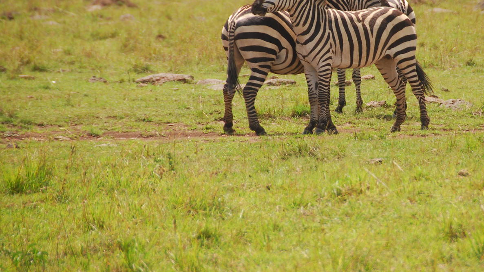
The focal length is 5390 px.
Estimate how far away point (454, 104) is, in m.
62.385
